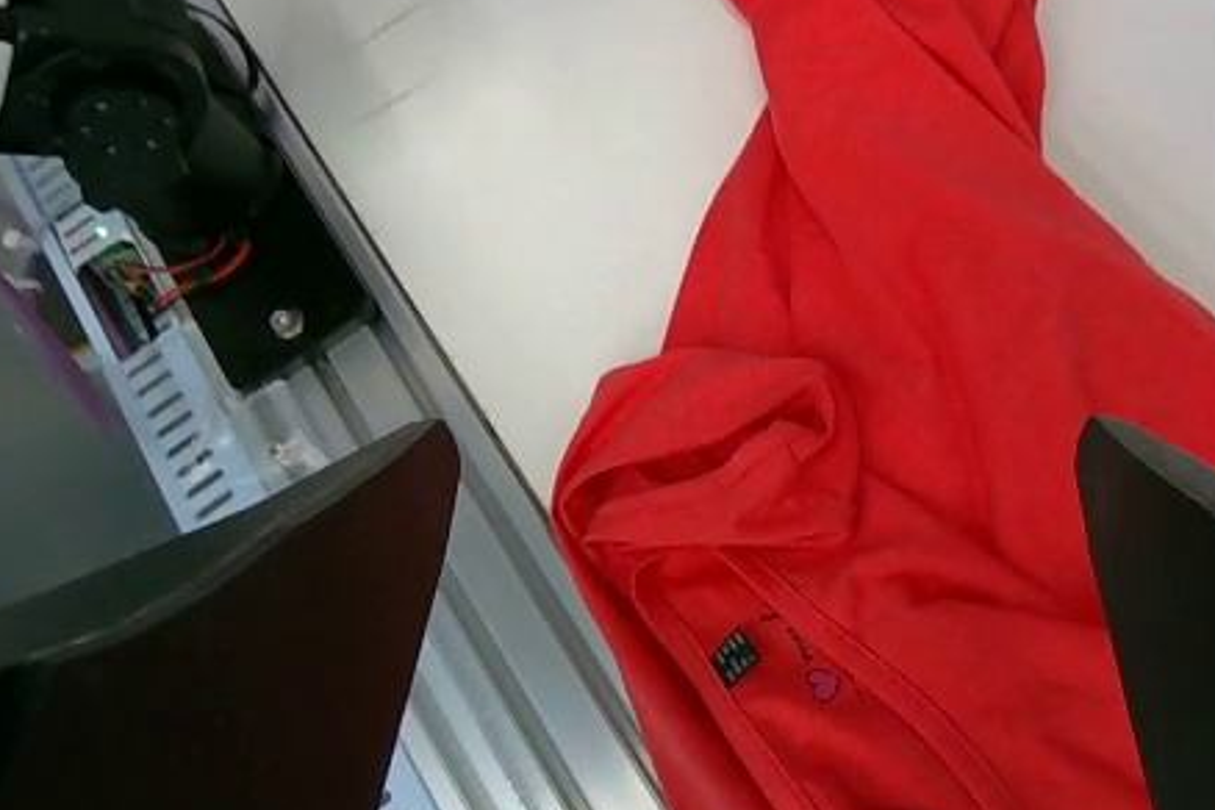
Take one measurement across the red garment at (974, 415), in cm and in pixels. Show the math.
Real span ≈ 25.3 cm
Edge pixels: (580, 589), (1207, 314)
Apparent span = √((1207 − 580)² + (589 − 314)²) = 685 px
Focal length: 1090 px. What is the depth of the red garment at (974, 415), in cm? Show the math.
Depth = focal length × real span / apparent span = 1090 × 25.3 / 685 = 40.3 cm
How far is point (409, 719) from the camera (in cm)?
41.2
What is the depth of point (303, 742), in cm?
10.5
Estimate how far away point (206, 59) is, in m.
0.431
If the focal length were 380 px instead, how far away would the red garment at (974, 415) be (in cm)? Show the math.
Depth = focal length × real span / apparent span = 380 × 25.3 / 685 = 14.0 cm
